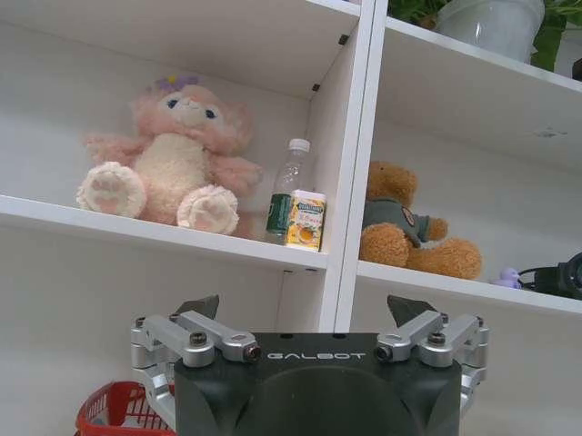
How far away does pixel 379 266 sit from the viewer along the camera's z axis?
432mm

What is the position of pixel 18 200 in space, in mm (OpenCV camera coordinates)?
(-271, -21, 355)

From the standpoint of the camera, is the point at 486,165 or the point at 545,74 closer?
the point at 545,74

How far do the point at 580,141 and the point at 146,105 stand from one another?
80.8 centimetres

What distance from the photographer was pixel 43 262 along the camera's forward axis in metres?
0.563

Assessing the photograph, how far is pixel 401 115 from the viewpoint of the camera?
704mm

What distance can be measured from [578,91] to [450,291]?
1.309ft

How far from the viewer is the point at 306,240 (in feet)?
1.474

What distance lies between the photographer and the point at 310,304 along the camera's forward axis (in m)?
0.453

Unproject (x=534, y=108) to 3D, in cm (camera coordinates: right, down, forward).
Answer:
(43.0, -19.6, 61.1)

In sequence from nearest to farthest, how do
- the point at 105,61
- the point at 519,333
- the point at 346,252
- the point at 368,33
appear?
the point at 346,252
the point at 368,33
the point at 105,61
the point at 519,333

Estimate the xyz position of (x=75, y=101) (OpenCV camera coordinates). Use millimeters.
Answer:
(-363, -207, 607)

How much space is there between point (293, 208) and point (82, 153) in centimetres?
39.4

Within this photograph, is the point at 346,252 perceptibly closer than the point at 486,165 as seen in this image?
Yes

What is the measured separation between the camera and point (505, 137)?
72.0 centimetres

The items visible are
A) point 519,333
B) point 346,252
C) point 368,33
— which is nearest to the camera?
point 346,252

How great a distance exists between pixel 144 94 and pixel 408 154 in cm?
51.6

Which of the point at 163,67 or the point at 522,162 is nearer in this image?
the point at 163,67

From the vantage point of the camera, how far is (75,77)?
613mm

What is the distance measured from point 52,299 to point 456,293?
1.991 feet

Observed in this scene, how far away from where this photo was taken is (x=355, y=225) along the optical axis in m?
0.434

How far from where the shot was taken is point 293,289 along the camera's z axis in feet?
1.823

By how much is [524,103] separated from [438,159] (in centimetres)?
18.6
